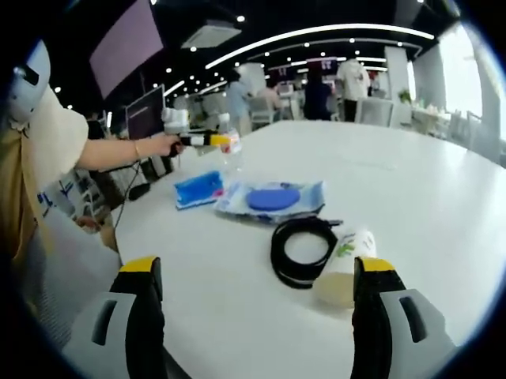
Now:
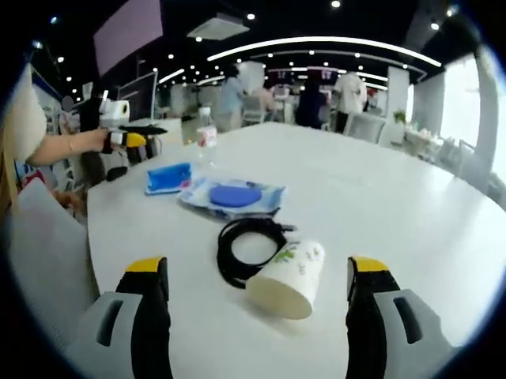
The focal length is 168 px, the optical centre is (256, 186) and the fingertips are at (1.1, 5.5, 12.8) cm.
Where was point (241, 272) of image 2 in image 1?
[300, 272]
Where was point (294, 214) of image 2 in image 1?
[334, 208]
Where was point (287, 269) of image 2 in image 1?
[353, 261]
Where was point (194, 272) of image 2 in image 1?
[250, 281]
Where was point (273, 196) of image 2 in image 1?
[313, 193]
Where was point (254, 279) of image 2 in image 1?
[322, 277]
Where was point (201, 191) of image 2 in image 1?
[237, 198]
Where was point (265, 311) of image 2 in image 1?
[337, 307]
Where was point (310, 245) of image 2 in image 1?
[364, 235]
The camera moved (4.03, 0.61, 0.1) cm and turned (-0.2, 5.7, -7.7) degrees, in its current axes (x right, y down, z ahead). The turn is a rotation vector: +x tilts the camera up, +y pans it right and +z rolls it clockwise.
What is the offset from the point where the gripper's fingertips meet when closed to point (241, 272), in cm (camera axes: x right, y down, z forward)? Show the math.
Match in image 1: (300, 272)
Lens distortion: too large to triangulate
Depth ≈ 19.1 cm
Right of the camera ≈ -1.9 cm
Down from the camera ≈ 10.8 cm
From the fingertips = (right, down, depth) − fingertips = (-1.9, 10.8, 19.1) − (1.1, 5.5, 12.8) = (-3.0, 5.3, 6.3) cm
Is that point where the fingertips would close? no
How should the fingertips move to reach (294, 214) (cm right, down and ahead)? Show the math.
Match in image 1: (334, 208)
Lens distortion: too large to triangulate
Depth ≈ 29.8 cm
Right of the camera ≈ 6.9 cm
Down from the camera ≈ 5.1 cm
From the fingertips = (right, down, depth) − fingertips = (6.9, 5.1, 29.8) − (1.1, 5.5, 12.8) = (5.8, -0.4, 17.0) cm
Is that point where the fingertips would close? no
